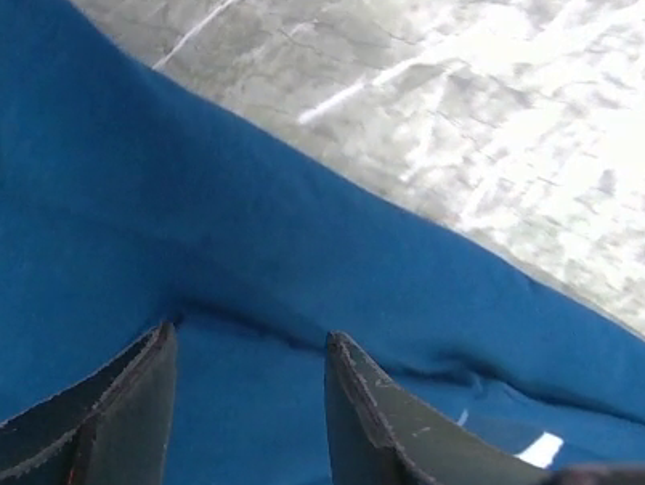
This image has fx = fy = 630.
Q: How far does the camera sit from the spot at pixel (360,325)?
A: 22.7cm
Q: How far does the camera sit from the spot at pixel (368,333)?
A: 23.0cm
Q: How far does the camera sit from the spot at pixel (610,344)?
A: 31.2cm
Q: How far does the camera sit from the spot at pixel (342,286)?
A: 21.8cm
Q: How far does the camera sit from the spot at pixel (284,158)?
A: 19.8cm
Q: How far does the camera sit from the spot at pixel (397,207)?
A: 22.5cm
